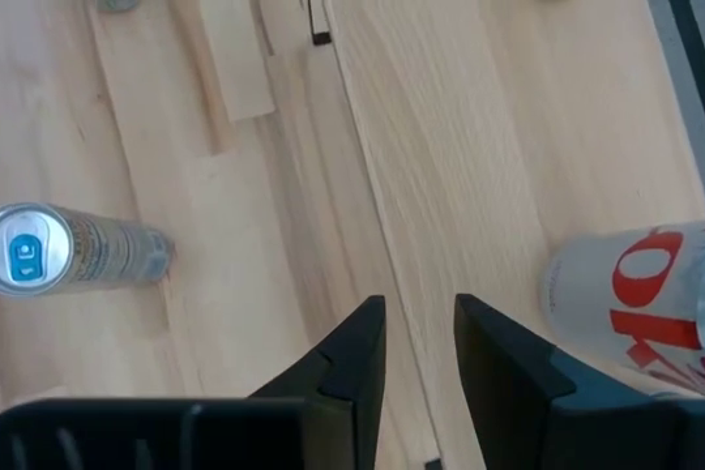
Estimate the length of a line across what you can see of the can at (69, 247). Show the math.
True span ~ 4.6 cm
Edges: (66, 209), (74, 288)
Span in the image = sqrt((74 - 66)**2 + (288 - 209)**2) = 79 px
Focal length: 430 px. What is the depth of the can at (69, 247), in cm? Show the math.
Distance from the camera = focal length * true span / span in the image = 430 * 4.6 / 79 = 25.0 cm
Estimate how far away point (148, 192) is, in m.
0.367
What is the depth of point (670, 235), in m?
0.158
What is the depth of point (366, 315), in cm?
9.3
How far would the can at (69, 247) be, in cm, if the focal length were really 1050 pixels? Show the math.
Distance from the camera = focal length * true span / span in the image = 1050 * 4.6 / 79 = 61.1 cm
